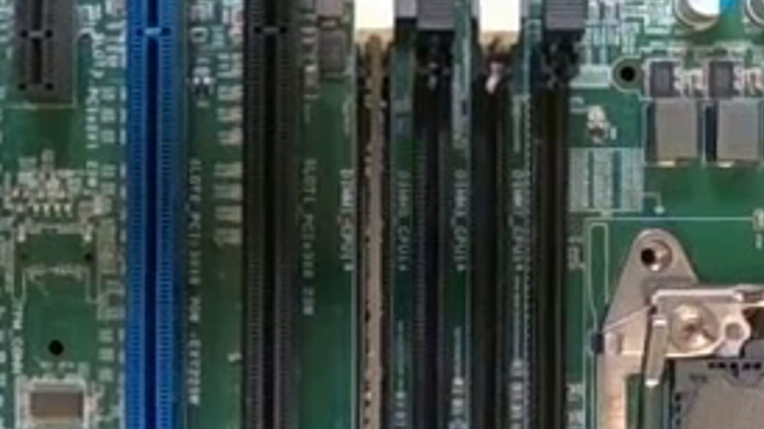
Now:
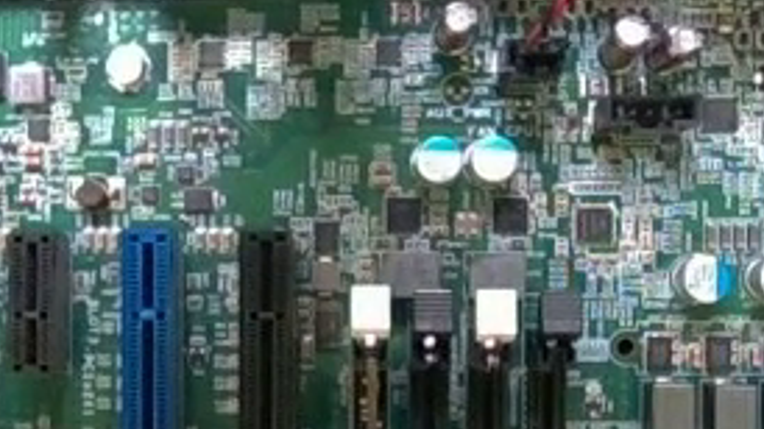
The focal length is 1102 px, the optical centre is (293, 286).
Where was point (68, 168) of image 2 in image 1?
out of view
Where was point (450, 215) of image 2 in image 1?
out of view
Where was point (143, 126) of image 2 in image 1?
out of view
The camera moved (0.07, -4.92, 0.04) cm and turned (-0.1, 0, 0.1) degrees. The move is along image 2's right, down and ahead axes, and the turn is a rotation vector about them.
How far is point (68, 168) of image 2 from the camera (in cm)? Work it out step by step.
In image 1: out of view, so can't triangulate
Estimated depth ≈ 20.1 cm
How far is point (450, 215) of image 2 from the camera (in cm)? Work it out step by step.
In image 1: out of view, so can't triangulate
Estimated depth ≈ 19.6 cm
